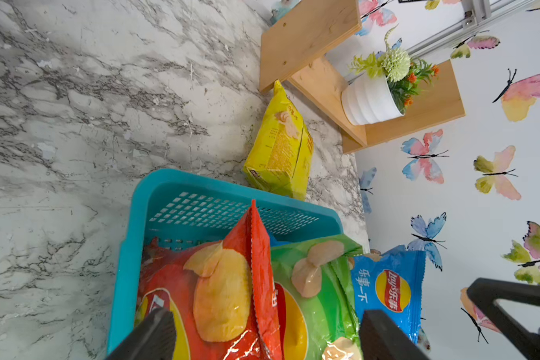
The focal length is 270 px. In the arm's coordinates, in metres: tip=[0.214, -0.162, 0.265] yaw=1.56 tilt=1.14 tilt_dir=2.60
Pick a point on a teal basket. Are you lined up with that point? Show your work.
Teal basket: pixel (126, 257)
Where the gripper would land, going straight down: (132, 312)
Error right in the image: about -0.009 m
Error up in the image: about 0.030 m
Image right, in the arm's axes = (cos(yaw), sin(yaw)) = (cos(1.56), sin(1.56)) = (0.011, 1.000)
Image up, in the arm's axes = (-sin(yaw), cos(yaw)) = (-1.000, 0.011)
Move = error right * image right + error up * image up = -0.009 * (0.011, 1.000) + 0.030 * (-1.000, 0.011) = (-0.030, -0.009) m
Target = tip + move = (0.214, -0.162) + (-0.030, -0.009) = (0.184, -0.171) m
Distance to move = sqrt((-0.030)^2 + (-0.009)^2) = 0.031 m
Lined up (within 0.02 m)? 0.031 >= 0.02, so no
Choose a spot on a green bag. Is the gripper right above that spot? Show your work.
Green bag: pixel (319, 298)
Where the gripper would land, going straight down: (132, 312)
Error right in the image: about 0.130 m
Error up in the image: about 0.007 m
Image right, in the arm's axes = (cos(yaw), sin(yaw)) = (cos(1.56), sin(1.56)) = (0.011, 1.000)
Image up, in the arm's axes = (-sin(yaw), cos(yaw)) = (-1.000, 0.011)
Move = error right * image right + error up * image up = 0.130 * (0.011, 1.000) + 0.007 * (-1.000, 0.011) = (-0.006, 0.130) m
Target = tip + move = (0.214, -0.162) + (-0.006, 0.130) = (0.208, -0.032) m
Distance to move = sqrt((-0.006)^2 + 0.130^2) = 0.130 m
Lined up (within 0.02 m)? 0.130 >= 0.02, so no
